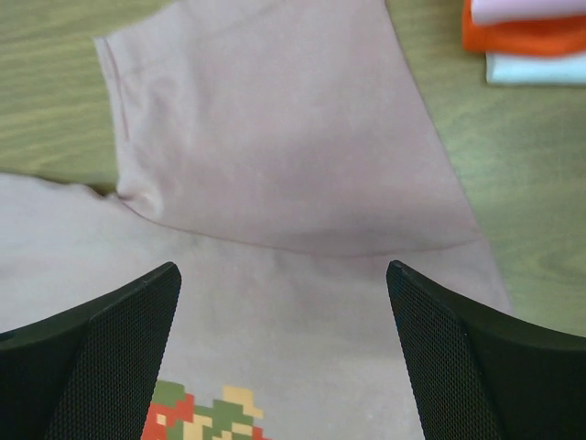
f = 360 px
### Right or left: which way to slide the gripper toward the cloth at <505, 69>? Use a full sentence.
With respect to the fingers, the cloth at <505, 69> is located on the right.

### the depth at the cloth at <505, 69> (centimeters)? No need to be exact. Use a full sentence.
The estimated depth of the cloth at <505, 69> from the camera is 17 centimeters.

